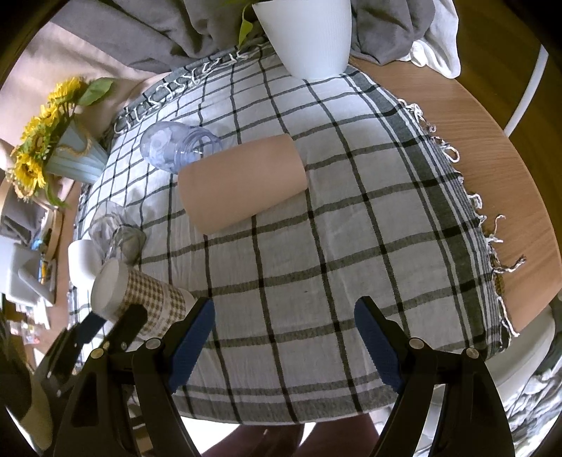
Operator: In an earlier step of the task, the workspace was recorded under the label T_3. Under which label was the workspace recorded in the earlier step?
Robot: The label T_3.
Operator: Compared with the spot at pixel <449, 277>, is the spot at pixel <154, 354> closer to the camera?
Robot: yes
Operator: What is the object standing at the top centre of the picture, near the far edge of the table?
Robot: It is a plain white, tapered container.
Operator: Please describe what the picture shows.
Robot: A black robotic gripper reaches over a table covered with a checked cloth, on which a tan block, a clear glass item, a white container and a patterned cylindrical object are placed, with yellow flowers off to one side.
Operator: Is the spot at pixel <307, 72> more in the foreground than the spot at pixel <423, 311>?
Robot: no
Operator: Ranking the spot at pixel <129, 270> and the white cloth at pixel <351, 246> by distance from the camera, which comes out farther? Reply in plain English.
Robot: It would be the white cloth at pixel <351, 246>.
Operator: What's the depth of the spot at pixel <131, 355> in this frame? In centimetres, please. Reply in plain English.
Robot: I'd estimate 6.3 centimeters.
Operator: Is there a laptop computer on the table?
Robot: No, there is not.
